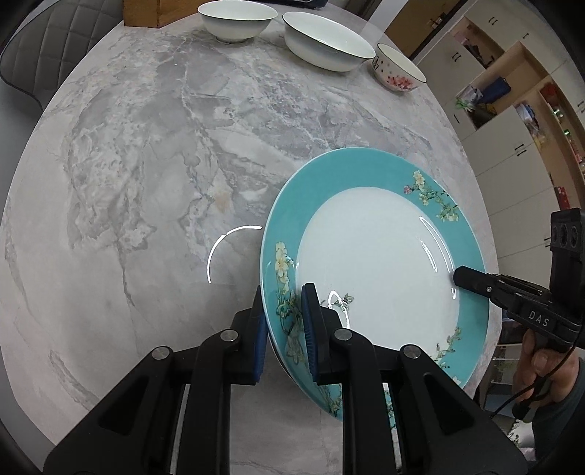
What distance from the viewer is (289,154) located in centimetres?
21.4

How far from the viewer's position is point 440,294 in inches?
6.50

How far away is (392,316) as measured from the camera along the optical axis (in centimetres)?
14.8

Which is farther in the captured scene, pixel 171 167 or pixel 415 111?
pixel 415 111

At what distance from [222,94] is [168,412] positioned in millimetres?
275

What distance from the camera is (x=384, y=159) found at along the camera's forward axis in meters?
0.171

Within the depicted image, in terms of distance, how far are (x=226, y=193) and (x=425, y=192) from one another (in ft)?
0.594

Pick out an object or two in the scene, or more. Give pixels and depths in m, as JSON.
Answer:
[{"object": "marble tabletop", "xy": [154, 174], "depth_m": 0.170}]

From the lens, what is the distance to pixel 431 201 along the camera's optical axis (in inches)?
7.14

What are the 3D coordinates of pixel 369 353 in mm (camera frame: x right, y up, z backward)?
(28, -40, -65)

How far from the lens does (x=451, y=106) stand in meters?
1.829

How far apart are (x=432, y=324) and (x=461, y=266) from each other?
0.061 meters

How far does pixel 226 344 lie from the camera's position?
0.071 metres

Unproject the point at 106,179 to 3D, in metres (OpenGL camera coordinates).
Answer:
(-0.165, 0.051, -0.155)

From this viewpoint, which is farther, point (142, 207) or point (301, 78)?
point (301, 78)

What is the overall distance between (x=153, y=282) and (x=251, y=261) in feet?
0.260

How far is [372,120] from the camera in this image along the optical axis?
277 mm
